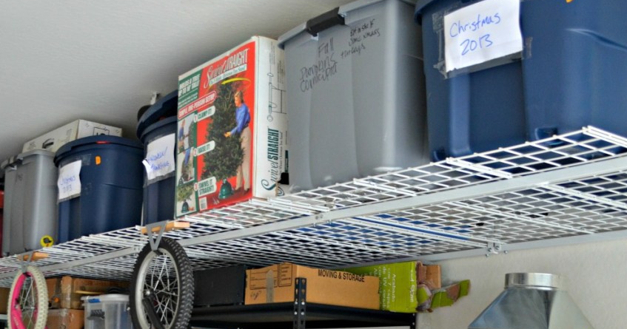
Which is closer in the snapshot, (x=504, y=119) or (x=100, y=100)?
(x=504, y=119)

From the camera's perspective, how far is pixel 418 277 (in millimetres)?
2909

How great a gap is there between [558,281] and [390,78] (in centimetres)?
83

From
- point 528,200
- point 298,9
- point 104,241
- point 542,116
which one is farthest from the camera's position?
point 104,241

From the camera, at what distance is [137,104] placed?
3497 mm

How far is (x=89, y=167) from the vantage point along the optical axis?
3.28 metres

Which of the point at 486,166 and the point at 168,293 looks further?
the point at 168,293

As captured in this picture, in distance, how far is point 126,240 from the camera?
3.14 m

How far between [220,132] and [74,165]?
1.15m

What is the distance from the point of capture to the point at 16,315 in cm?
351

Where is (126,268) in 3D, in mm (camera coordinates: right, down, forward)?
(-916, 510, 3717)

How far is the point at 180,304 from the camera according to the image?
7.85ft

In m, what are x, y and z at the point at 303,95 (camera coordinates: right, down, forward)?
(-0.03, -0.19, 2.13)

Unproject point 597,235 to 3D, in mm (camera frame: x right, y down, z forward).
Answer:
(905, 226, 2407)

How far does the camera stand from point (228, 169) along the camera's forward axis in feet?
7.79

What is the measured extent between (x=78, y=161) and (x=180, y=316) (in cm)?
119

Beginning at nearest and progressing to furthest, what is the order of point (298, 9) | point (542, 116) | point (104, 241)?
1. point (542, 116)
2. point (298, 9)
3. point (104, 241)

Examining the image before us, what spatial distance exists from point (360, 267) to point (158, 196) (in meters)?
0.92

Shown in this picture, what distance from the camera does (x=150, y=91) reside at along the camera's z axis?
3322mm

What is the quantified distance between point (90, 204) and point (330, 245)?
3.51 ft

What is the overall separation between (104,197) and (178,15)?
38.4 inches

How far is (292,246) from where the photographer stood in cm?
294
